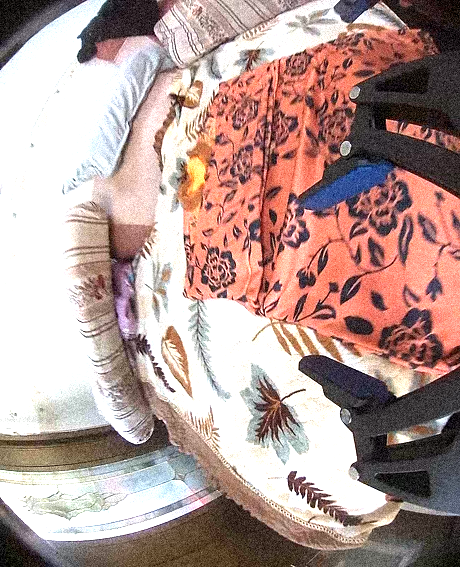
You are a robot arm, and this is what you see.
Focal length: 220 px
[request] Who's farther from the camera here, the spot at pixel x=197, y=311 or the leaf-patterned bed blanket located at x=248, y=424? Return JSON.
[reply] {"value": "spot at pixel x=197, y=311"}
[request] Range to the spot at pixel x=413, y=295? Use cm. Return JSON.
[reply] {"value_cm": 15.4}
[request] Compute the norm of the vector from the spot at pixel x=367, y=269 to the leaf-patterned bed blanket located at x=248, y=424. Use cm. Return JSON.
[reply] {"value_cm": 28.8}
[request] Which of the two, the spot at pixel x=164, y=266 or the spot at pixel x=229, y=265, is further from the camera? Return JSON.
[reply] {"value": "spot at pixel x=164, y=266"}
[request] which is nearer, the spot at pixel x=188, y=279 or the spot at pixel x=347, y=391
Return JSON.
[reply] {"value": "spot at pixel x=347, y=391"}
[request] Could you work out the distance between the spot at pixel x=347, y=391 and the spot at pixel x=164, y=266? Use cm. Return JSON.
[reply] {"value_cm": 50.3}
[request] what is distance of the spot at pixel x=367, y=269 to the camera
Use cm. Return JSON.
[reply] {"value_cm": 18.7}
